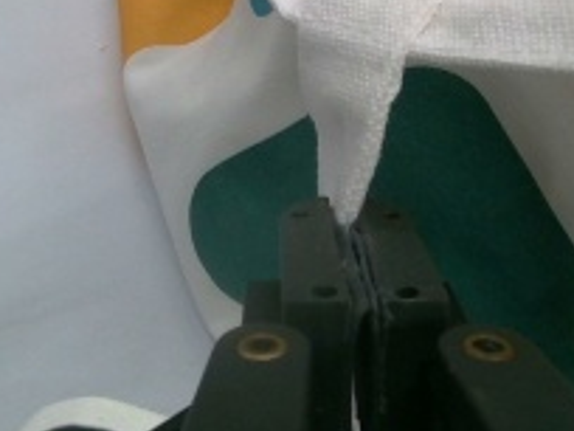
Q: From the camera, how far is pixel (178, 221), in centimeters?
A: Around 19.5 cm.
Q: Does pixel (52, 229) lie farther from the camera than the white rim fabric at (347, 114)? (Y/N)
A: Y.
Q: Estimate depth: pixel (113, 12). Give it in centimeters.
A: Around 25.2 cm.
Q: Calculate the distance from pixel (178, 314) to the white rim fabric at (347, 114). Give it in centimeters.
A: Around 11.2 cm.
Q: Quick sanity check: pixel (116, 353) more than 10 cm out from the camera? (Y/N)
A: Y.
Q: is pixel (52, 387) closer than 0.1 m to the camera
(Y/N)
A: N.
